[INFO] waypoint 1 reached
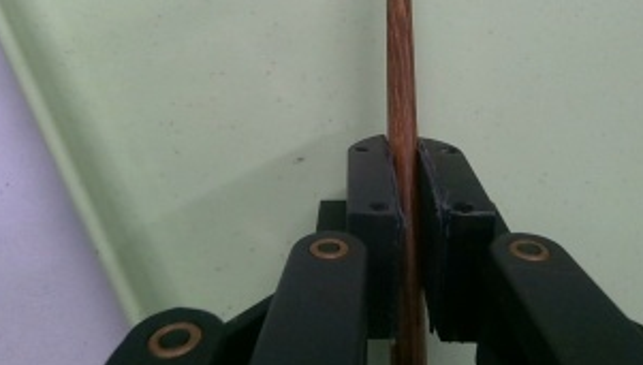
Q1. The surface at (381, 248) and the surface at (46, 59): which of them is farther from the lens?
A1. the surface at (46, 59)

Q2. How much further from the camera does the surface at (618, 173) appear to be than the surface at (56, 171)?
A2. ~1.0 inches

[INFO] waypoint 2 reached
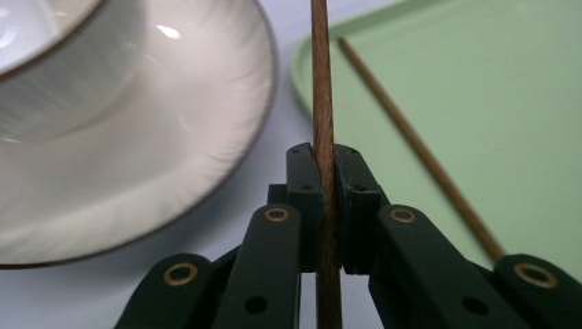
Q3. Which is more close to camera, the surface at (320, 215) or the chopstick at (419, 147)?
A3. the surface at (320, 215)

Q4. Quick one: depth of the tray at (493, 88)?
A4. ~7.3 inches

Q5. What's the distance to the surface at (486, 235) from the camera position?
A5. ~6.0 inches

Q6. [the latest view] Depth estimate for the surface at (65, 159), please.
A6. ~5.8 inches

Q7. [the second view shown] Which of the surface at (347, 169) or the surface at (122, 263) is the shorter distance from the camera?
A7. the surface at (347, 169)

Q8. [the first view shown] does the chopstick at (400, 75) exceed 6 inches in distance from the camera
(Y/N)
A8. N

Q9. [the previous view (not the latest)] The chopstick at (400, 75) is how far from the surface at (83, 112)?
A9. ~2.9 inches

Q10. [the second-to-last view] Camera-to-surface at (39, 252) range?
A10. ~3.9 inches

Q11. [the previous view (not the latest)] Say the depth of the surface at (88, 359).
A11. ~3.8 inches

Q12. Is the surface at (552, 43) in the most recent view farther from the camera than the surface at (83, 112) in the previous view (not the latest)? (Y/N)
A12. Y

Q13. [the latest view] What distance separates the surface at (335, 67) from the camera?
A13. ~7.1 inches

